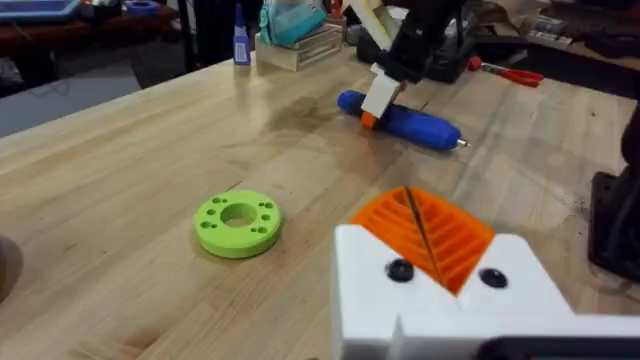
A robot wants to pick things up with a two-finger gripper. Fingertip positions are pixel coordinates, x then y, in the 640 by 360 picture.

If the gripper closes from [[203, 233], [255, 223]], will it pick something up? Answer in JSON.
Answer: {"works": false, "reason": "too_narrow"}

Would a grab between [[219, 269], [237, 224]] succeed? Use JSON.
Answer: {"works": true}

